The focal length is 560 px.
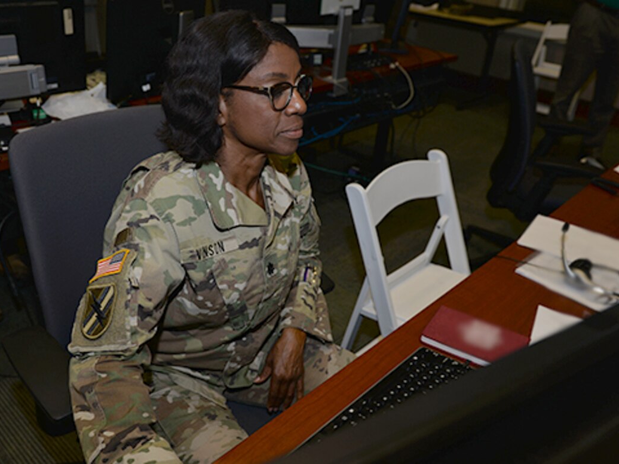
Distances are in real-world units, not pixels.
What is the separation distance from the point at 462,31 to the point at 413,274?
4.40 metres

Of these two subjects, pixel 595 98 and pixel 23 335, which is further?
pixel 595 98

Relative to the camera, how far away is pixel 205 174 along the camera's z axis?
105 cm

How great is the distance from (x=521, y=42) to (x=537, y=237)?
0.99 m

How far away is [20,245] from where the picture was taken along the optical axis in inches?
90.6

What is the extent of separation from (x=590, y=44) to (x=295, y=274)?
3.08 meters

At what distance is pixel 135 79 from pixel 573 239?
1555 mm

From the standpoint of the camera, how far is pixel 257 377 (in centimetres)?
121

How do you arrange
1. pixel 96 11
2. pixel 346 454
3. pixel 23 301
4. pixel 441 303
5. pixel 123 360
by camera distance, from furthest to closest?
pixel 96 11, pixel 23 301, pixel 441 303, pixel 123 360, pixel 346 454

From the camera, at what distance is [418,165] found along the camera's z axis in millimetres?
1526

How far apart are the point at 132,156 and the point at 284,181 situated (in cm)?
32

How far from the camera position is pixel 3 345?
0.97 metres

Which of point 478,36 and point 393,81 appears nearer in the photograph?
point 393,81

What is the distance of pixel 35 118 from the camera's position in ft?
6.51

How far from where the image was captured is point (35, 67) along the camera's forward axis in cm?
175

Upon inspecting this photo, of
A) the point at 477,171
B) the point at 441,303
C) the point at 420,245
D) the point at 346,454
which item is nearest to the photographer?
the point at 346,454

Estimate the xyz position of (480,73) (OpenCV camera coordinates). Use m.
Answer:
(1.63, -1.51, 5.38)

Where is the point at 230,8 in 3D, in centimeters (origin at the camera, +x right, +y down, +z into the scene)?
(-30, -85, 212)

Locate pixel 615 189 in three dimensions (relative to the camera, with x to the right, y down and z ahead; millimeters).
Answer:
(927, -128, 1713)

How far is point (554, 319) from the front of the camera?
1.14 metres

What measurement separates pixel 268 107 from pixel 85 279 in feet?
1.59

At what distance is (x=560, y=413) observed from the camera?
0.95 feet

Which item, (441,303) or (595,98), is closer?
(441,303)
